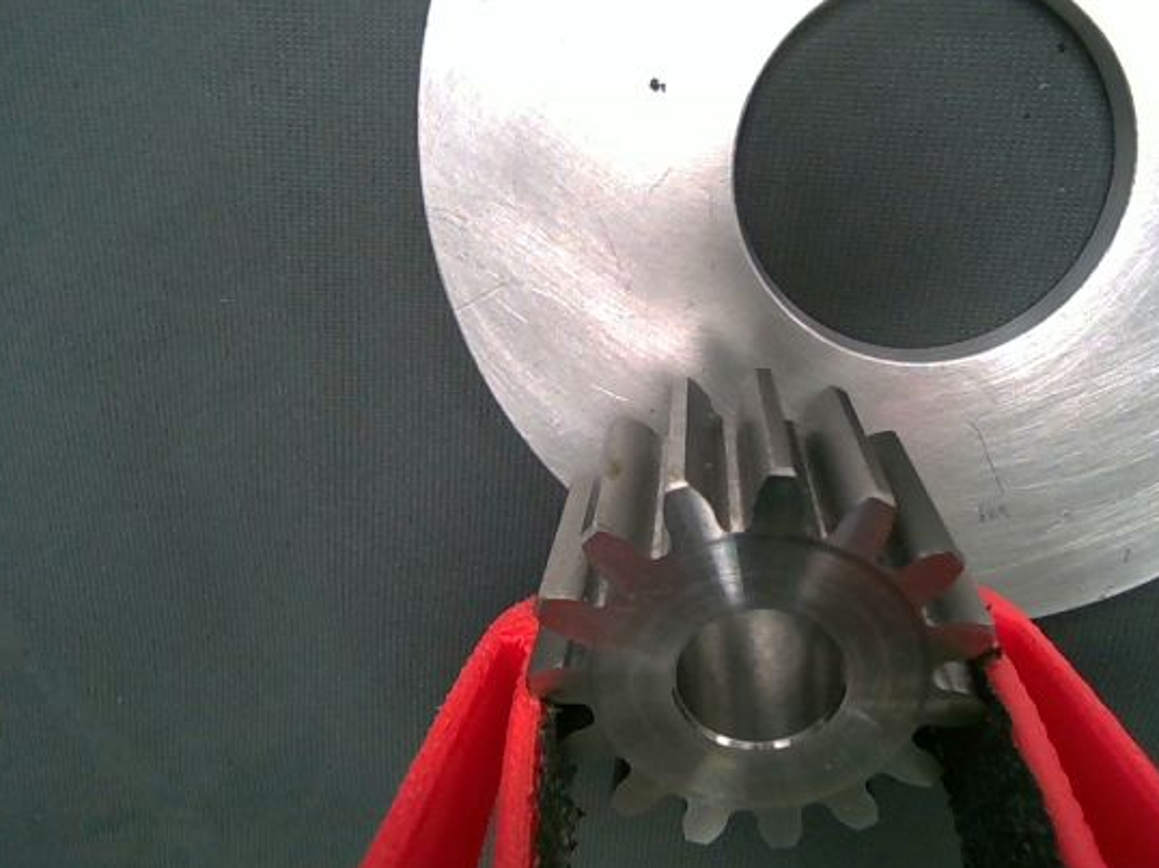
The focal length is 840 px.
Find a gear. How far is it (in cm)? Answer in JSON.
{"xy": [761, 610], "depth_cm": 7.4}
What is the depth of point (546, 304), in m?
0.117
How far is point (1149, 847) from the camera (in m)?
0.064
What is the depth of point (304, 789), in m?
0.158
